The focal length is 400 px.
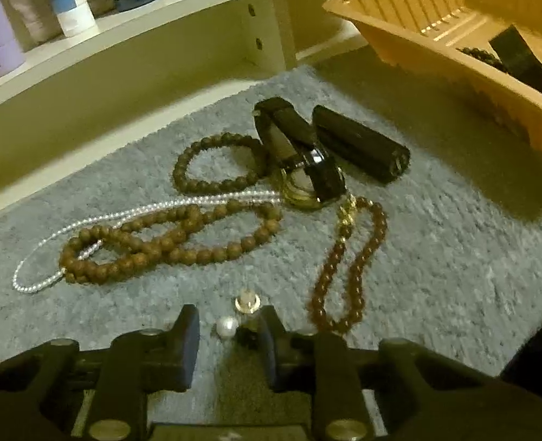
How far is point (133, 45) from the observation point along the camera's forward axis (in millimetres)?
333

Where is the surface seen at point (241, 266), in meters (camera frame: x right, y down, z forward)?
(-0.014, 0.022, 0.190)

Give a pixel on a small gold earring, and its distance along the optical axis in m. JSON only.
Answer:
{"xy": [246, 304], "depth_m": 0.169}

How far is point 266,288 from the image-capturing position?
0.18 meters

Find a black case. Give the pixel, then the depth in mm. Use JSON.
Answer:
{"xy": [364, 144], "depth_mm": 218}

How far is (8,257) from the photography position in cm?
22.6

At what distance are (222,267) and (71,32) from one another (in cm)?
21.8

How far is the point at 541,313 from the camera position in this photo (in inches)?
5.60

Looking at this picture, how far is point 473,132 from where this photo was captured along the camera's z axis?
230mm

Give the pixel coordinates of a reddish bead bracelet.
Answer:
[342,285]

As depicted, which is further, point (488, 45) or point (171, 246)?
point (488, 45)

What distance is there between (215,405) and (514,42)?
267 mm

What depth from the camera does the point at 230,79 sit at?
0.36m

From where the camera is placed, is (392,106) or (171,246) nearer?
(171,246)

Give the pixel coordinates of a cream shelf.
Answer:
(109, 51)

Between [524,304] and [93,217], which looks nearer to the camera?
[524,304]

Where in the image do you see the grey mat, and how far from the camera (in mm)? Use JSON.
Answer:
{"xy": [456, 241], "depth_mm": 176}

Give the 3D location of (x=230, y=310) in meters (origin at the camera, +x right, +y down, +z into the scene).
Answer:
(-0.018, 0.039, 0.173)

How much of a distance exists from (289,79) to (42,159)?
234mm

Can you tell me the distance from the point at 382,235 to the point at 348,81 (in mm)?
163

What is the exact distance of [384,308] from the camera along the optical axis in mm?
160

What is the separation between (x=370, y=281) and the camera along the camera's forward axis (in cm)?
17.1

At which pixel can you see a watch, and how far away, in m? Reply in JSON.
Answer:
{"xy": [304, 165], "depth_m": 0.202}
